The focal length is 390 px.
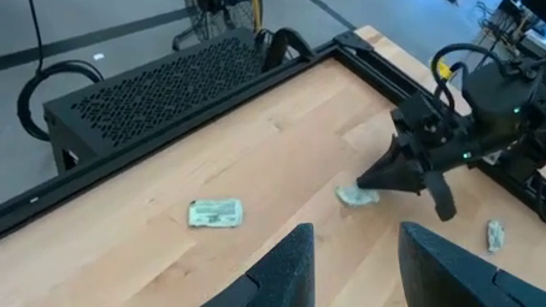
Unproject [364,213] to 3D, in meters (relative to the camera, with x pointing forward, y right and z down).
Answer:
(0.478, 0.116, 0.076)

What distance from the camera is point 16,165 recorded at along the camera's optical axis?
4.294 ft

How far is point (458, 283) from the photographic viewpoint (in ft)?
0.215

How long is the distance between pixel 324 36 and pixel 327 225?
212.6 centimetres

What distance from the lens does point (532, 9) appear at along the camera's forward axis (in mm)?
981

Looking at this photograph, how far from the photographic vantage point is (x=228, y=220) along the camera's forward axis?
1.372 ft

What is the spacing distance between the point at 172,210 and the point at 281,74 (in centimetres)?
28.0

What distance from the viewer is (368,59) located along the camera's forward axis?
2.259 ft

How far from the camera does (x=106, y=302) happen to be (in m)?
0.337

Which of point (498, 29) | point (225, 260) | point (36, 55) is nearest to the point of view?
point (225, 260)

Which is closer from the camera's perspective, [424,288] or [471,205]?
[424,288]

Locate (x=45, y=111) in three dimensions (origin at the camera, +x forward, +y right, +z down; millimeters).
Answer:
(805, -435, -81)

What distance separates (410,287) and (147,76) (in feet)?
2.977

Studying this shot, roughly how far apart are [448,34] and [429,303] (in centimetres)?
333.1

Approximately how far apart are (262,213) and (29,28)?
5.604 ft

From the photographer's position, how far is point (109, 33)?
1.844 meters

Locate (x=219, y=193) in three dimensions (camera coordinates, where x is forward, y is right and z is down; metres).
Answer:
(0.440, -0.057, 0.044)

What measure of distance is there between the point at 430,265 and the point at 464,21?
12.153 ft

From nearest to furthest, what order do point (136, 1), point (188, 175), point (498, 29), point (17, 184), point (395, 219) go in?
point (188, 175), point (395, 219), point (17, 184), point (136, 1), point (498, 29)

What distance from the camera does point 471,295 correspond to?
0.061 m

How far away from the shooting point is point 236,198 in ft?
1.450

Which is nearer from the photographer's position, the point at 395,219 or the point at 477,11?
the point at 395,219
